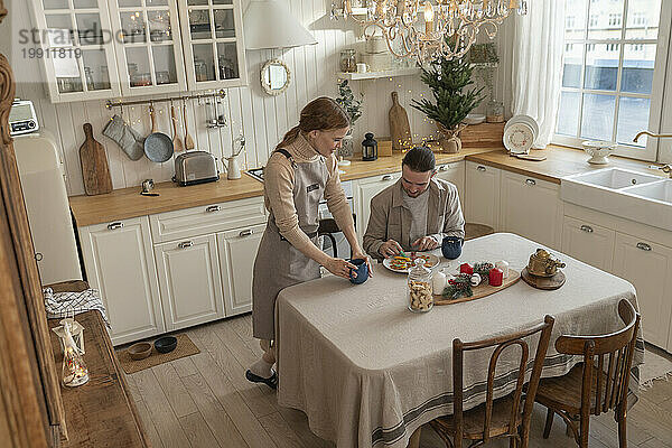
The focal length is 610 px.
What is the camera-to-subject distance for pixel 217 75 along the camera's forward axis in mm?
3896

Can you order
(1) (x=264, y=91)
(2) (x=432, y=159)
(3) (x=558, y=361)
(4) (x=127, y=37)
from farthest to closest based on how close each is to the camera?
(1) (x=264, y=91), (4) (x=127, y=37), (2) (x=432, y=159), (3) (x=558, y=361)

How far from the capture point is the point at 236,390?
10.8 feet

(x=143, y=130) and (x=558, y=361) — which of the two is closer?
(x=558, y=361)

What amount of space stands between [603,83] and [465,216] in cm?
139

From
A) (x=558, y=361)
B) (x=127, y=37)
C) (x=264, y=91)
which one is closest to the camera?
(x=558, y=361)

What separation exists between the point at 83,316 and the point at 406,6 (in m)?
1.87

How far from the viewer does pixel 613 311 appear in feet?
7.93

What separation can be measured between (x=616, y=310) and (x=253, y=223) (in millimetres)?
2257

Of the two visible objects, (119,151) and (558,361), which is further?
(119,151)

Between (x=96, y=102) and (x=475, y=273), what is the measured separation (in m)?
2.67

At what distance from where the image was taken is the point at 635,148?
4.23 m

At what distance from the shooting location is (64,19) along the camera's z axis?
339cm

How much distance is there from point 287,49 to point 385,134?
1105mm

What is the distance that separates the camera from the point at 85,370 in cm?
192

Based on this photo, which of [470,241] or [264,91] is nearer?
[470,241]

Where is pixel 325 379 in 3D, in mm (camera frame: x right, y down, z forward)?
(-39, 574, 2246)

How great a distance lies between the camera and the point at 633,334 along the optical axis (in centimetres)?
215

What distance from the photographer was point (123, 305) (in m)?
3.68

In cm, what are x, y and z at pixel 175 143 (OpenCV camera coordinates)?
(-111, -55, 418)

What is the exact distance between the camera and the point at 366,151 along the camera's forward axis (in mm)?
4637

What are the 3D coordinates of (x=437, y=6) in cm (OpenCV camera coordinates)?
(45, -97, 269)

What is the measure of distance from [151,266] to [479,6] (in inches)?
93.0
